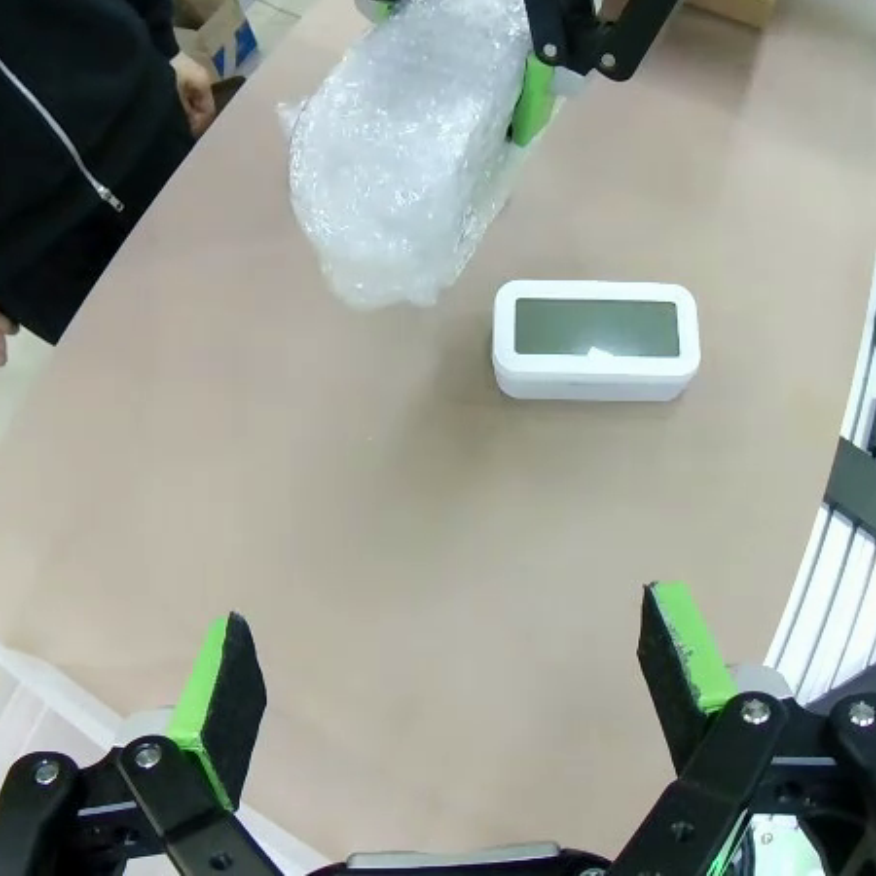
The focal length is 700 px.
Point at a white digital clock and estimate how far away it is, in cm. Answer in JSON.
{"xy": [573, 339], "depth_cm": 44.6}
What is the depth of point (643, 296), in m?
0.45
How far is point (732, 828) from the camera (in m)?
0.07
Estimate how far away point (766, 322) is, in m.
0.48
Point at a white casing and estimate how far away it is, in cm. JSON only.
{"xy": [598, 378], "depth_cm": 44.0}
